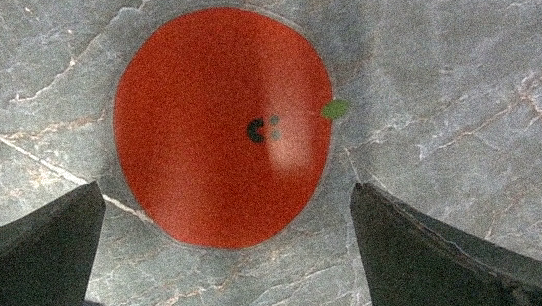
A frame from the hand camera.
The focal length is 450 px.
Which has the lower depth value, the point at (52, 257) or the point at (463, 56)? The point at (52, 257)
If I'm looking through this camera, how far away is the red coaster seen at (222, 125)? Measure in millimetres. Approx. 155 mm
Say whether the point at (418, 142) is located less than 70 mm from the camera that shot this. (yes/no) No
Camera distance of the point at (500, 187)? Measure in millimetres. Approx. 177 mm
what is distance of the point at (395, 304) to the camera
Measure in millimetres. Approx. 116 mm
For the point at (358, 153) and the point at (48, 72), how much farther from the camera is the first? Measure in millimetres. Approx. 23 mm
